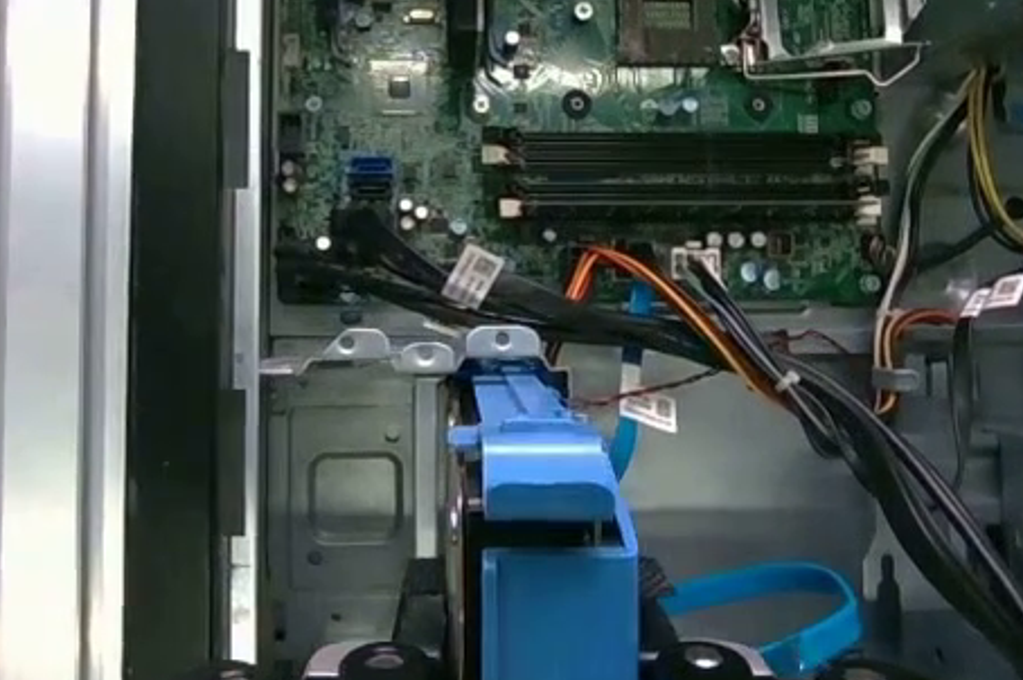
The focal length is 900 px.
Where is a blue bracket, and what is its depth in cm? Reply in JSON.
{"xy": [557, 604], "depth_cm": 11.6}
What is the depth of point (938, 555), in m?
0.248
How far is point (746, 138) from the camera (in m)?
0.357
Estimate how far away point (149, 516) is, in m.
0.187
